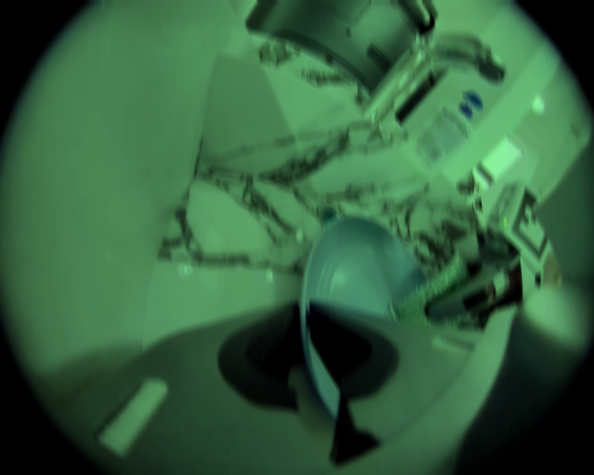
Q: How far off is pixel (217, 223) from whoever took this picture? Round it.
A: 5 inches.
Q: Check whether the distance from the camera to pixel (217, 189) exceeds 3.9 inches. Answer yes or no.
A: Yes.
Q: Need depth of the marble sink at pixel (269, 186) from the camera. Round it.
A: 7 inches.
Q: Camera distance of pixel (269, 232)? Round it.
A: 6 inches.
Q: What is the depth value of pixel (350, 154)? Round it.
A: 6 inches.
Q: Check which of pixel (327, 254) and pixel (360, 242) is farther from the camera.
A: Pixel (360, 242).
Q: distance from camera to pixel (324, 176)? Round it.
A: 8 inches.
